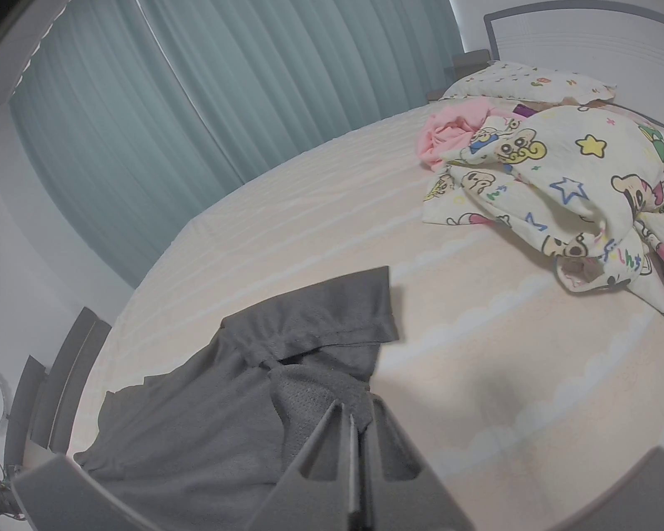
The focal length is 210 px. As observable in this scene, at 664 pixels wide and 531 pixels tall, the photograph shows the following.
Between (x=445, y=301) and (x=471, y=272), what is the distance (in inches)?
1.44

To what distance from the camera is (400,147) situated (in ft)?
1.529

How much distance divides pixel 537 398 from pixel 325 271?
21.6cm

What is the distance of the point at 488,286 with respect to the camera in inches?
5.60

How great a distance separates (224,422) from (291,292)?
11.9 centimetres

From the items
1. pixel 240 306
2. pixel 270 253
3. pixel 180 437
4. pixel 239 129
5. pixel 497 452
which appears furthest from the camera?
pixel 239 129

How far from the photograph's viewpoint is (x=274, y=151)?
4.253 feet

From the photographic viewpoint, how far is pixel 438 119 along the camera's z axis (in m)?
0.272

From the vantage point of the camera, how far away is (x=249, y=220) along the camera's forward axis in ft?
1.689

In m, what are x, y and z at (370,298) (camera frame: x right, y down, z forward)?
(0.027, 0.023, 0.147)

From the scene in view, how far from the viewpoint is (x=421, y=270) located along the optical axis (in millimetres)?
183

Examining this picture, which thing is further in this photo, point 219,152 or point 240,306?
point 219,152

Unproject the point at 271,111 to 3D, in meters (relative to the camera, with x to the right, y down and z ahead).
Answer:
(-0.375, -0.928, 1.148)

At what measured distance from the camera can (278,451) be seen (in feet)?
0.339

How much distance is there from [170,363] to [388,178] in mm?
448

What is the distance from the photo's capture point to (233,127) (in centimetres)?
116.9

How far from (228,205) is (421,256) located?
86.0cm

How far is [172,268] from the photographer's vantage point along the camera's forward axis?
59.0 cm

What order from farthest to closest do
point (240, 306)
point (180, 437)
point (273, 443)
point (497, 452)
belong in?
1. point (240, 306)
2. point (180, 437)
3. point (273, 443)
4. point (497, 452)

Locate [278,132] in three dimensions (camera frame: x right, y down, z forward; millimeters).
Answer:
(-342, -830, 1230)

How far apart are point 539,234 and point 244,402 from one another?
260mm

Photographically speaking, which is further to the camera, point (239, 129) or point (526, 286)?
point (239, 129)
